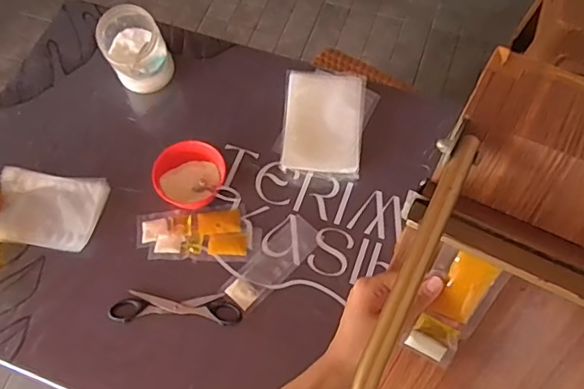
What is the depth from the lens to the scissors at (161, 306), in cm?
68.6
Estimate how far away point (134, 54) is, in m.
0.75
